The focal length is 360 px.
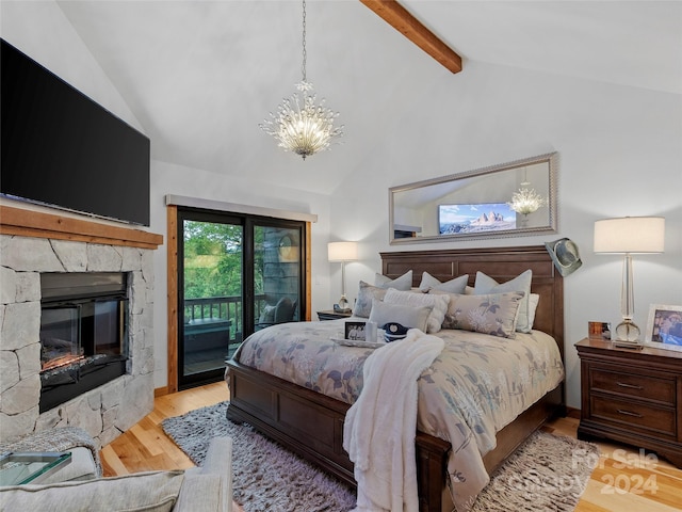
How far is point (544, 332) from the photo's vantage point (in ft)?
10.7

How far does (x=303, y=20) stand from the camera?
3129 millimetres

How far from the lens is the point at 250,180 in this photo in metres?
4.55

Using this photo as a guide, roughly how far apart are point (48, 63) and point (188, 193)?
5.62 feet

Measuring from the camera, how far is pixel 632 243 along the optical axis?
2555 millimetres

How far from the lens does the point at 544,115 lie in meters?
3.38

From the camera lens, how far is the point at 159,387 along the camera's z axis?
3.68m

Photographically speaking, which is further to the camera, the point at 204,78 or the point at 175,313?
the point at 175,313

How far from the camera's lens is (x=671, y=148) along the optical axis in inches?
108

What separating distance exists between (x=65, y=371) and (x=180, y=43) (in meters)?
2.59

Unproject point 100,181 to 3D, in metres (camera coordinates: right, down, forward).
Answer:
(-1.83, -0.56, 2.73)

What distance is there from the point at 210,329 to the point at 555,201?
3887 millimetres

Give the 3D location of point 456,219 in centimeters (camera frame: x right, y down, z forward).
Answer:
(129, -41, 400)

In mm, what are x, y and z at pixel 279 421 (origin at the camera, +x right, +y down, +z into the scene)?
(-436, 1178, 2557)

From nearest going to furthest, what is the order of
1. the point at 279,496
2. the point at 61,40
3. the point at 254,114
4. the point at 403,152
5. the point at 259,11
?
the point at 279,496
the point at 61,40
the point at 259,11
the point at 254,114
the point at 403,152

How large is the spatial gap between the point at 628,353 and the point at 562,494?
1089mm

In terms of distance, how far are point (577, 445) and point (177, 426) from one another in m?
3.02

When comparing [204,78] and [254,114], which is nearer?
[204,78]

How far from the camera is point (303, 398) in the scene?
2344 millimetres

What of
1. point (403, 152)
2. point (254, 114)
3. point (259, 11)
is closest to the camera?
point (259, 11)

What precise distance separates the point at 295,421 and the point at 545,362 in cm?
190

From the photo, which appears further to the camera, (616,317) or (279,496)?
(616,317)

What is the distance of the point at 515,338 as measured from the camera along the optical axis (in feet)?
8.95
